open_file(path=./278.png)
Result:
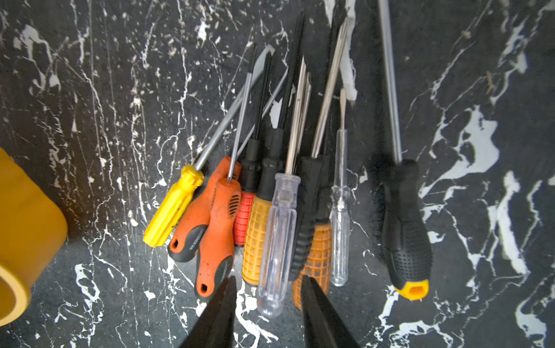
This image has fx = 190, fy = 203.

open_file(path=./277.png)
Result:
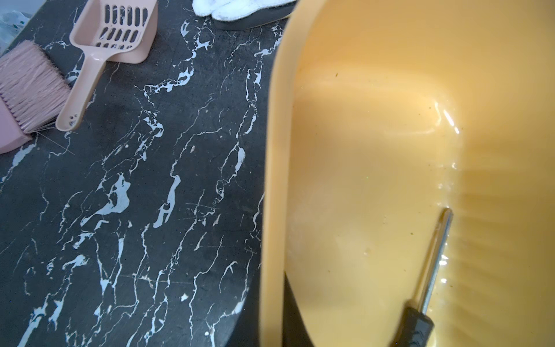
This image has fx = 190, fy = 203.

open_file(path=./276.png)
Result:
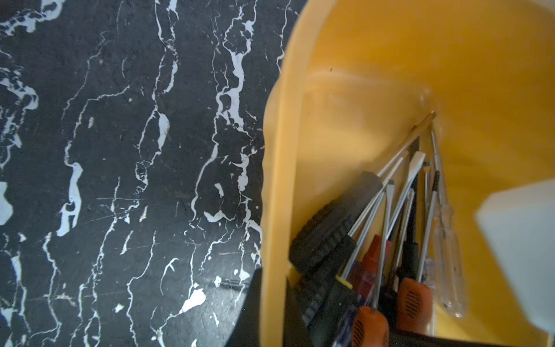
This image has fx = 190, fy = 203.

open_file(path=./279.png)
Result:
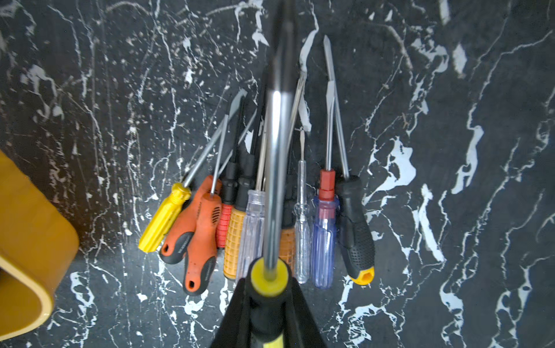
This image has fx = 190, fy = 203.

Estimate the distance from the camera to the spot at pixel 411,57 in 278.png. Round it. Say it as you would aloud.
Five inches.
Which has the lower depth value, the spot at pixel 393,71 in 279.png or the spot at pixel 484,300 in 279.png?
The spot at pixel 393,71 in 279.png.
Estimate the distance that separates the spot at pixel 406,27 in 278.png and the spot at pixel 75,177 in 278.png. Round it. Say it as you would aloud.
Eleven inches.
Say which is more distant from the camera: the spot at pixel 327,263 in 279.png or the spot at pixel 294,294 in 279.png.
The spot at pixel 327,263 in 279.png.
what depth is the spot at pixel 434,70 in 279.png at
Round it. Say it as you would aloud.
Six inches.
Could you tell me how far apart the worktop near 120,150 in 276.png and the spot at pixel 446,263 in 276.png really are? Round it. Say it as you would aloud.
Ten inches.
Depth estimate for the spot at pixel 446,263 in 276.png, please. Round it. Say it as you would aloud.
Five inches.
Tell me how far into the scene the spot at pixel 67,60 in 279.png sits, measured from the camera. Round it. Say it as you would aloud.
Six inches.
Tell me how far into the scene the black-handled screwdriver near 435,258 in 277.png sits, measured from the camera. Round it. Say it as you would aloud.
Five inches.
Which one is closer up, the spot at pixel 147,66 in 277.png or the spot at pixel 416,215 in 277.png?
The spot at pixel 416,215 in 277.png.
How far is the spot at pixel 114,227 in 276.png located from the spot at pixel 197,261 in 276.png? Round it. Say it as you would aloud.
Three inches.
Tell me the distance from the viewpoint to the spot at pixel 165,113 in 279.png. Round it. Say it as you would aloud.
Seven inches.
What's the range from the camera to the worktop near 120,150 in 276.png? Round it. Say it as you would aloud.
Six inches.
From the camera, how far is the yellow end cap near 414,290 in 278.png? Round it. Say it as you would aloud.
Five inches.
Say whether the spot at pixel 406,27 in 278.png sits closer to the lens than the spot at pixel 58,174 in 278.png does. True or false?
True.
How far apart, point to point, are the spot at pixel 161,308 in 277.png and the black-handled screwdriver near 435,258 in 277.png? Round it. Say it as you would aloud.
Nine inches.
